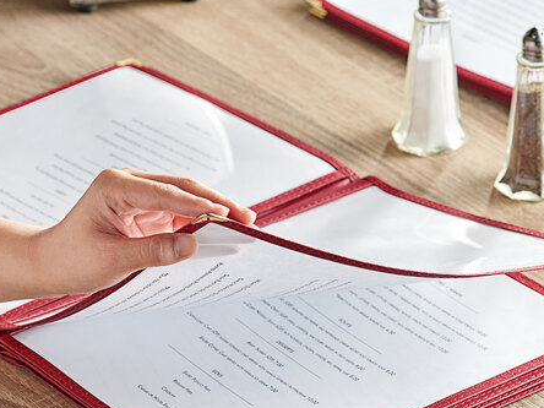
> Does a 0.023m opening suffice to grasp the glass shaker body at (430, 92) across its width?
No.
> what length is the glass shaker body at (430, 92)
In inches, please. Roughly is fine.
About 4in.
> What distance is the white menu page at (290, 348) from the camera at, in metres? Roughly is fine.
About 1.20m.
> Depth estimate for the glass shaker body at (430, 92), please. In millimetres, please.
About 1363mm.
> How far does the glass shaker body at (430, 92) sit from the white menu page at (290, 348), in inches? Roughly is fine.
About 10in.
